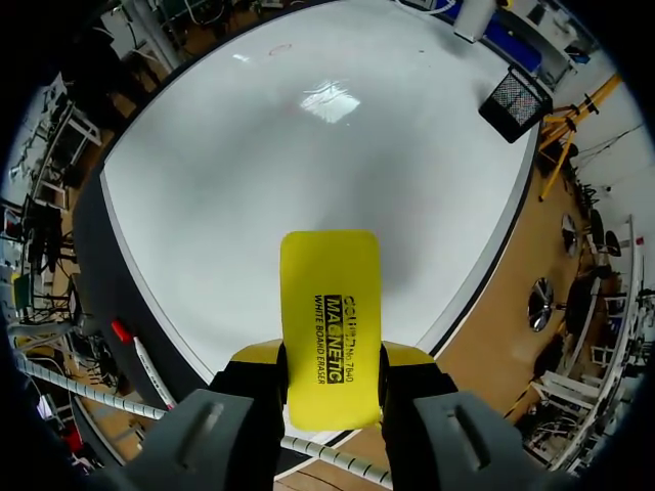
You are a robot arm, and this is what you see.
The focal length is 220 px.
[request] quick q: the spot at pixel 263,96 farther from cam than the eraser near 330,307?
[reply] Yes
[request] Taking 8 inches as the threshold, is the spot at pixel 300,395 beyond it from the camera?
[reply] No
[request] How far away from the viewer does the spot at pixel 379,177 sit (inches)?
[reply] About 7.8 inches from the camera.
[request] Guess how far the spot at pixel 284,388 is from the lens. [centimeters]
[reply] About 7.8 centimeters.
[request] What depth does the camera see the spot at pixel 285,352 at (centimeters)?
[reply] I'd say 9.0 centimeters.
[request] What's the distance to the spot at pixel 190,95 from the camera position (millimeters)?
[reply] About 222 millimeters.
